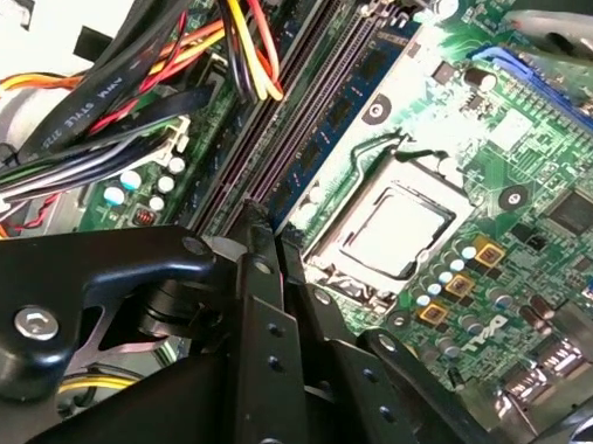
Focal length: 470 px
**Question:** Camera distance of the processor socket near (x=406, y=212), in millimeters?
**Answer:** 190 mm

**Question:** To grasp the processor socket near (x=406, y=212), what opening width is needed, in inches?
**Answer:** 2.4 in

